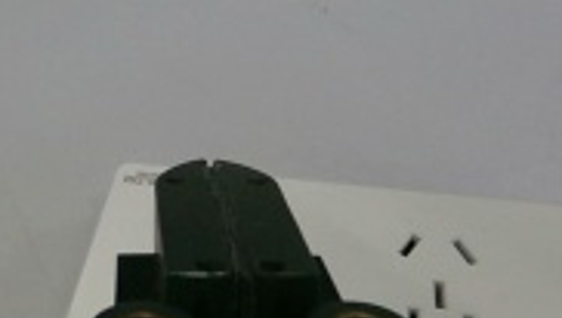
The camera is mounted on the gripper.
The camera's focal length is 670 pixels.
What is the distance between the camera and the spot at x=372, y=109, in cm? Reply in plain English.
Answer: In this image, the depth of the spot at x=372, y=109 is roughly 25.7 cm.
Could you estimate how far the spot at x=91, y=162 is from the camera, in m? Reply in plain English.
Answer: The camera is separated from the spot at x=91, y=162 by 0.234 m.
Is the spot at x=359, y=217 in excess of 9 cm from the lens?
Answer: yes
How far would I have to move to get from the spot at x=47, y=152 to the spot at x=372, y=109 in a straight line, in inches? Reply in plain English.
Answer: The real-world distance between the spot at x=47, y=152 and the spot at x=372, y=109 is approximately 4.7 in.
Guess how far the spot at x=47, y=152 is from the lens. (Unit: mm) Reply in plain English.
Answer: The spot at x=47, y=152 lies at roughly 236 mm from the camera.
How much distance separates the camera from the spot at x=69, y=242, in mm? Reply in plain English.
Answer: Measured from the camera, the spot at x=69, y=242 is 210 mm away.
